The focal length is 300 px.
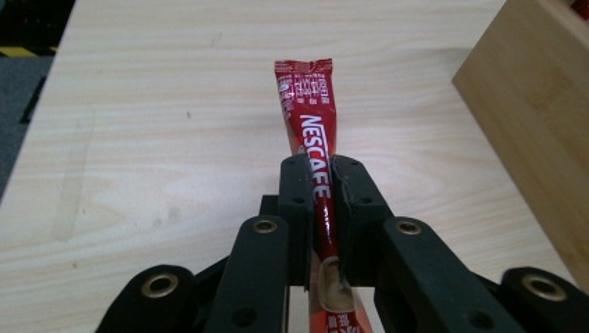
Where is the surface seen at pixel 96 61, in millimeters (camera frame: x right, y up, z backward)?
(-140, 74, -211)

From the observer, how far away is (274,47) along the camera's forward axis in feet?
0.775

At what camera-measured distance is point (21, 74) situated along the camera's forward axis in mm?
1036

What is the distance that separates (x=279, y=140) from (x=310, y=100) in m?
0.082

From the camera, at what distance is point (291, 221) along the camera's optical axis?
7.6 centimetres

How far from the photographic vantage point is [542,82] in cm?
16.4

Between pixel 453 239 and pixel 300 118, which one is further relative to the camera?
pixel 453 239

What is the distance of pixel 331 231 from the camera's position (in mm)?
86

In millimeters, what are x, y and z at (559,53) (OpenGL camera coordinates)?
(136, 58, -154)

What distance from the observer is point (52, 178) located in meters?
0.160

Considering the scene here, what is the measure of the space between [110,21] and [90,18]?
0.051 ft

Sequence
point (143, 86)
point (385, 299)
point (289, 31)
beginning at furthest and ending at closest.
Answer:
point (289, 31)
point (143, 86)
point (385, 299)

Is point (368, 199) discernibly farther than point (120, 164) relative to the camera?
No

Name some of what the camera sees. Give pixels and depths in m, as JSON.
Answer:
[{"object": "red coffee stick", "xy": [310, 118], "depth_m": 0.101}]

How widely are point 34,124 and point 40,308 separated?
0.110 metres

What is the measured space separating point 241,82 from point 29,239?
0.147 m

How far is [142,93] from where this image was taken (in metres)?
0.199

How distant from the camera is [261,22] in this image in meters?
0.253
